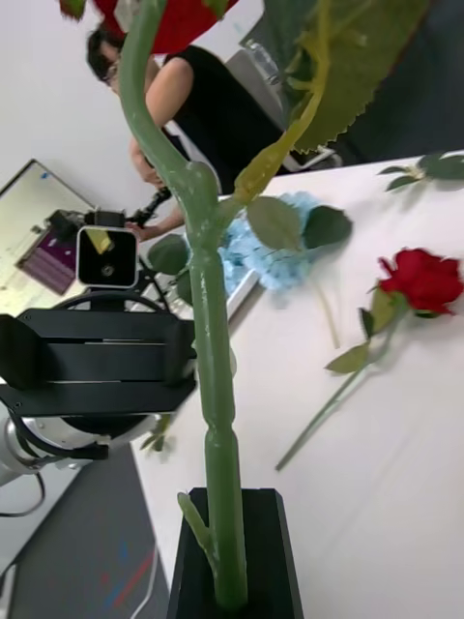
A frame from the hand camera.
What distance is pixel [73, 581] from the camera at? No need to be exact. Relative to the camera, pixel [73, 581] sits at a depth of 7ft.
Which of these two is further from the camera: pixel [64, 170], pixel [173, 73]? Seen from the camera, of pixel [64, 170] and pixel [173, 73] the further one is pixel [64, 170].
What's the depth of pixel [71, 582] in this frame? No need to be exact. The range from the camera to pixel [71, 582] is 7ft.
Can you tell how far pixel [413, 57] is from the camera? No need to be exact. Pixel [413, 57] appears at a camera distance of 8ft.
What depth does the camera see pixel [390, 135] at? No need to be exact. The camera is separated from pixel [390, 135] by 7ft.
